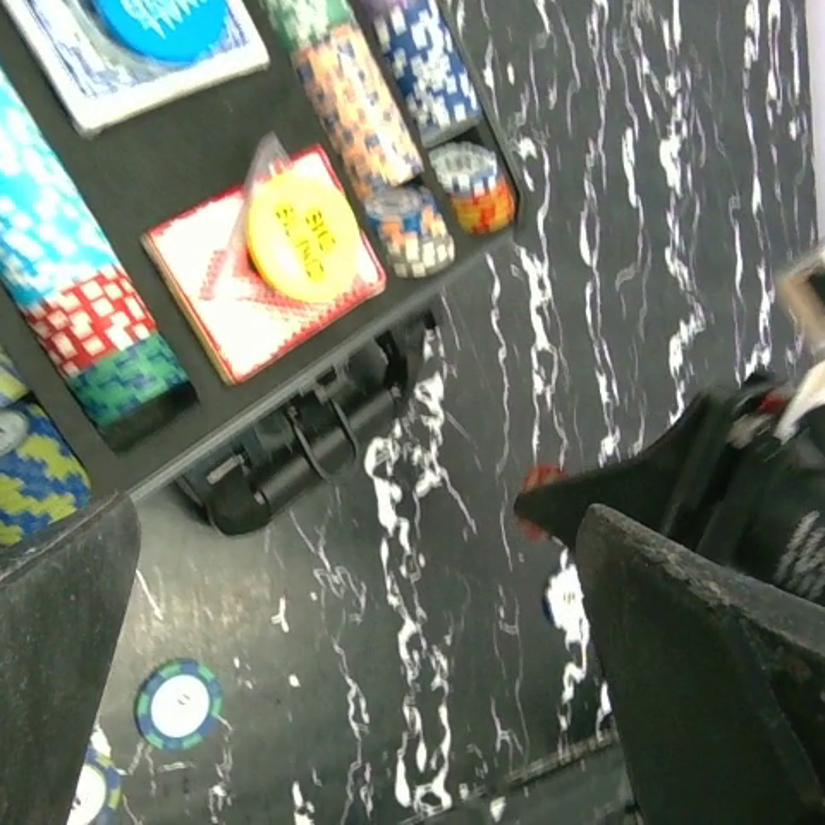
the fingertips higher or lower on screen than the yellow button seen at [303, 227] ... lower
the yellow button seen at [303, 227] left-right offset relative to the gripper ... left 0.02 meters
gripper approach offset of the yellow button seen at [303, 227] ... 0.17 meters
